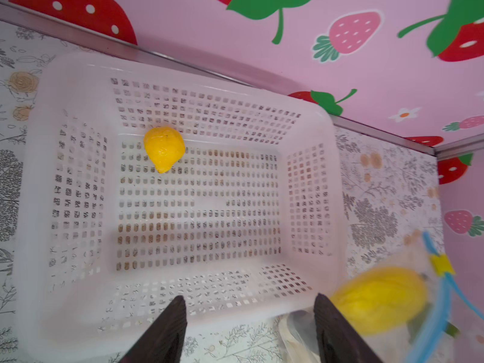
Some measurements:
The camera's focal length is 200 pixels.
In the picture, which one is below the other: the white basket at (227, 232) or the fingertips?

In the picture, the fingertips are below the white basket at (227, 232).

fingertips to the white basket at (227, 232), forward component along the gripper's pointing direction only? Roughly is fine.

Around 21 centimetres to go.

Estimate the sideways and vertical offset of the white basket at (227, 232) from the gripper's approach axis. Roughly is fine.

Go 4 centimetres left and 12 centimetres down.

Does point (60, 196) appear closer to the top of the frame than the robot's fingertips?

Yes.

